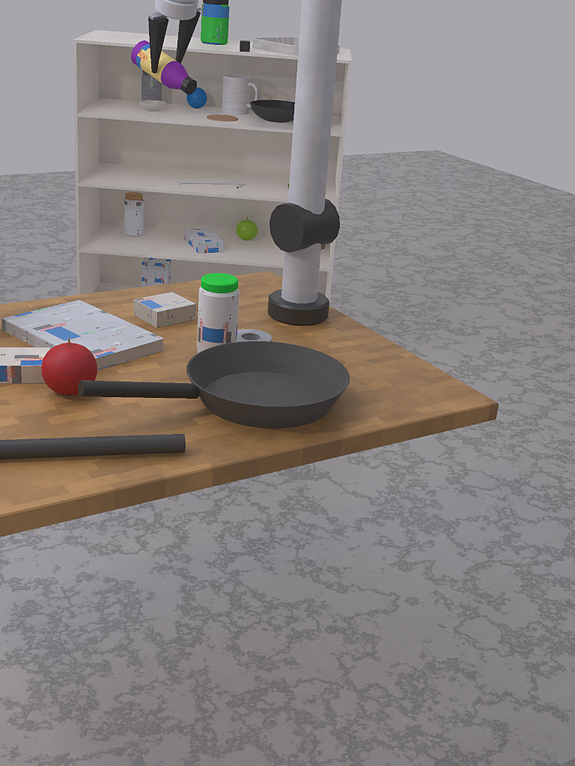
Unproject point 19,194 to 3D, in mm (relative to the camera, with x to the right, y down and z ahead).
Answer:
(-1454, -1023, 5567)

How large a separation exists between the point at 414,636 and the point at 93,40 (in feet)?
6.420

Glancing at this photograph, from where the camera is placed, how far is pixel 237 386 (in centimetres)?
154.5

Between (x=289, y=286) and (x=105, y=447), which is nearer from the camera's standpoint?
(x=105, y=447)

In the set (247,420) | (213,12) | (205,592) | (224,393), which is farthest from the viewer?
(213,12)

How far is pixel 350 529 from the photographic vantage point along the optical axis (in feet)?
8.772

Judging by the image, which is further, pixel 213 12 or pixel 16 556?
pixel 213 12

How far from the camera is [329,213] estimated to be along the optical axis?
1.774 m

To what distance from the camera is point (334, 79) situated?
1.678 metres

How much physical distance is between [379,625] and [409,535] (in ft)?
1.317

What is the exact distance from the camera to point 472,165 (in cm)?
714.6

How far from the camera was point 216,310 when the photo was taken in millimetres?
1598

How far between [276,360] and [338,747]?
0.819 m

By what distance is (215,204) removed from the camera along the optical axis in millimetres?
3527

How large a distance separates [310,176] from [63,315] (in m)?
0.476

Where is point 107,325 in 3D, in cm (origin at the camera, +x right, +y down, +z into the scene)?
(-29.7, -9.4, 169.0)

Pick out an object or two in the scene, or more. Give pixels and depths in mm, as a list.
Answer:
- book (85,331): 1662 mm
- pan (248,383): 1558 mm

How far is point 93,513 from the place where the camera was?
1.246 metres
